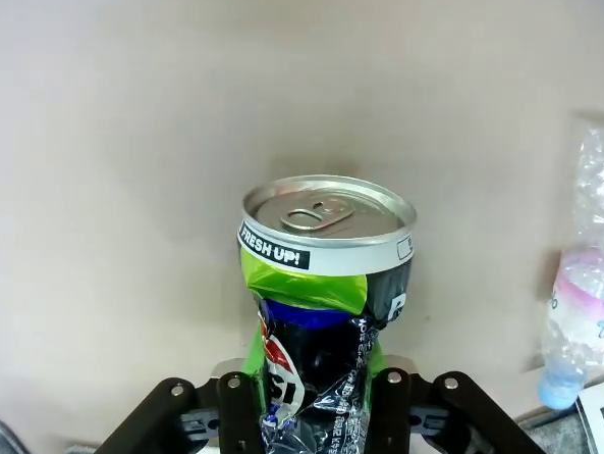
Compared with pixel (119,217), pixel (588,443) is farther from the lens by 1.6 in.
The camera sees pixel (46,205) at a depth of 5.7 in.
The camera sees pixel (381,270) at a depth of 4.0 in.
